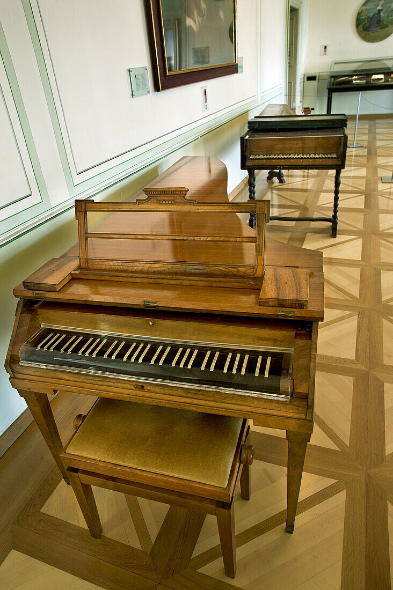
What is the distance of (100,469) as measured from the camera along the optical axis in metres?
1.15

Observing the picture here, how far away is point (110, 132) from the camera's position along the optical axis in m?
2.08

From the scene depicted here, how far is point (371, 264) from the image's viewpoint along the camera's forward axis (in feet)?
9.92

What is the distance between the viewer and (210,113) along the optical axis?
3.44 m

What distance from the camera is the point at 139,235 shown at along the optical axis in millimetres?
1276

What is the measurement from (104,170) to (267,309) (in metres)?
1.41

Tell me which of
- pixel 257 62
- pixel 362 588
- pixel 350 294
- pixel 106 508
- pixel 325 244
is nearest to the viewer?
pixel 362 588

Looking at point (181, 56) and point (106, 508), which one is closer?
point (106, 508)

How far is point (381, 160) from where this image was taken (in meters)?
5.56

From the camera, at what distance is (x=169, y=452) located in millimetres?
1113

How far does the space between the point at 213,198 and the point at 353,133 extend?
654 cm

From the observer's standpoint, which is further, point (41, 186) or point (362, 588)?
point (41, 186)

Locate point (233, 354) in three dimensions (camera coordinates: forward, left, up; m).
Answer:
(1.12, -0.11, -0.18)

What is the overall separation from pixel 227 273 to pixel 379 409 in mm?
1152

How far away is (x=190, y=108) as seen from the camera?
3.04m

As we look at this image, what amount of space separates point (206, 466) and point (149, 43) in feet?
8.10

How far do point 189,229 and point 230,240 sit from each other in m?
0.49

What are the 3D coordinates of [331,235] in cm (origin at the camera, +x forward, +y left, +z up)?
(354, -128, 56)

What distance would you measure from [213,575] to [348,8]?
32.8ft

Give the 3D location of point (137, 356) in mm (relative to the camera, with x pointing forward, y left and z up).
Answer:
(1181, 185, -194)

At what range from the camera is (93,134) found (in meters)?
1.95

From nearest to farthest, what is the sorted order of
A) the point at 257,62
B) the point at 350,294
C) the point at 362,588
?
the point at 362,588, the point at 350,294, the point at 257,62

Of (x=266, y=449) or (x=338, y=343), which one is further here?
(x=338, y=343)
